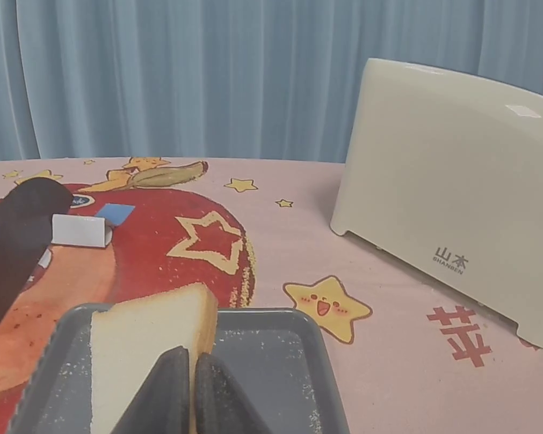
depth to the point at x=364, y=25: 812 mm.
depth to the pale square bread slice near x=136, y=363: 86 mm.
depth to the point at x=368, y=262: 246 mm.
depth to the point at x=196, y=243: 240 mm.
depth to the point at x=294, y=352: 157 mm.
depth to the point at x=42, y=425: 84 mm.
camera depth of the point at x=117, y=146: 899 mm.
